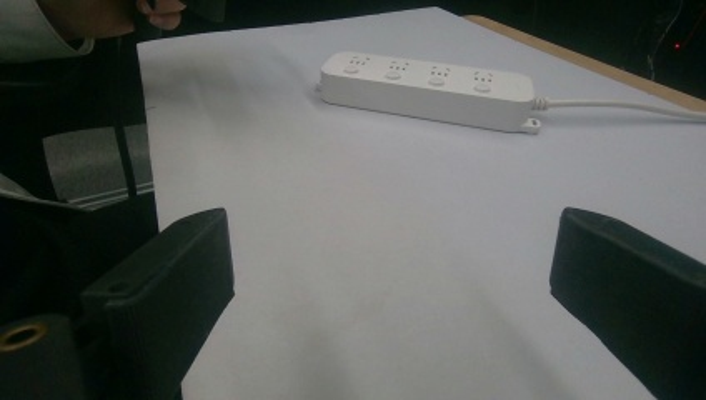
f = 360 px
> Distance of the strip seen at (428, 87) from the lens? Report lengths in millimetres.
329
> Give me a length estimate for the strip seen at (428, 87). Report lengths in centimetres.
19.4
